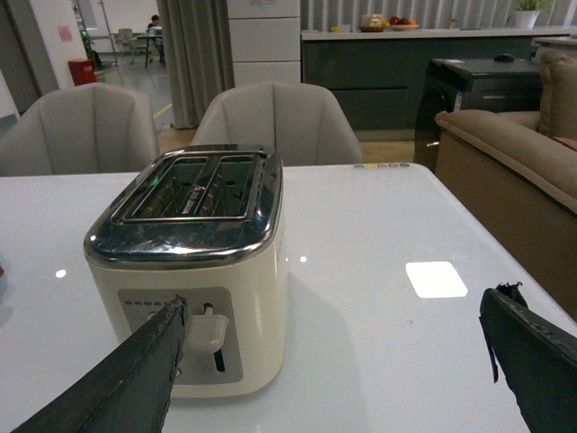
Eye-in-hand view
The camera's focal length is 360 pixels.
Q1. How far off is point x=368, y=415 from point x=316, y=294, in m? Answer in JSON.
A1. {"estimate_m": 0.175}

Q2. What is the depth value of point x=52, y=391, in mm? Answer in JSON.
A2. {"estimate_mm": 370}

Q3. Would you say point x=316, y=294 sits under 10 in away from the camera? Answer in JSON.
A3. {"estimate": false}

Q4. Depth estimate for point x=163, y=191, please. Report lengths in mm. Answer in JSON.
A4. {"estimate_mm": 361}

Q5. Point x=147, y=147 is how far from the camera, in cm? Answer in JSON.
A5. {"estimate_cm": 97.9}

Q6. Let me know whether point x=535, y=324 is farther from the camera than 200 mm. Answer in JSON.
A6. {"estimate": false}

